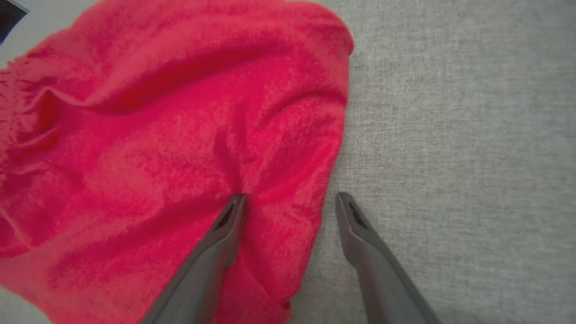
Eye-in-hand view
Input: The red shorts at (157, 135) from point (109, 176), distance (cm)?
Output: The distance is about 3.7 centimeters.
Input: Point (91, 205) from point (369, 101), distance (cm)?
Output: The distance is about 15.4 centimeters.
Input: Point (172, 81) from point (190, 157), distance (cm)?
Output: The distance is about 4.0 centimeters.
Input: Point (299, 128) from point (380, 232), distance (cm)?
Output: The distance is about 5.4 centimeters.
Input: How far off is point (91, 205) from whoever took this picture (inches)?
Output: Maybe 4.7 inches.
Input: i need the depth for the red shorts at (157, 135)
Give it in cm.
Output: Approximately 11.1 centimeters.
